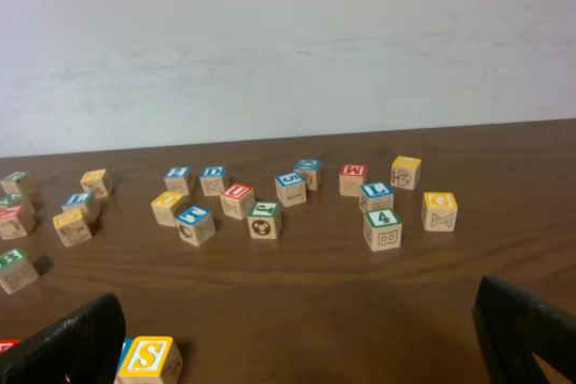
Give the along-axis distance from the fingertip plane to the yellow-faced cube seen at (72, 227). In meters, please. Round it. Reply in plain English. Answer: Depth-wise, along the approach, the yellow-faced cube seen at (72, 227) lies in front of the fingers by 0.27 meters.
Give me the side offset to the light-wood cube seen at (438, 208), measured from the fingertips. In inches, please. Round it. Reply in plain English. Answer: Lining my fingers up with the light-wood cube seen at (438, 208) takes a sideways move of 6 inches right.
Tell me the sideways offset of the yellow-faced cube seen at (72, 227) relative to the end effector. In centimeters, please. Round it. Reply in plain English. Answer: The lateral move that lines the hand up with the yellow-faced cube seen at (72, 227) is 26 centimeters left.
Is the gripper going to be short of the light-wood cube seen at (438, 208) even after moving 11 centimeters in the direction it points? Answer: Yes.
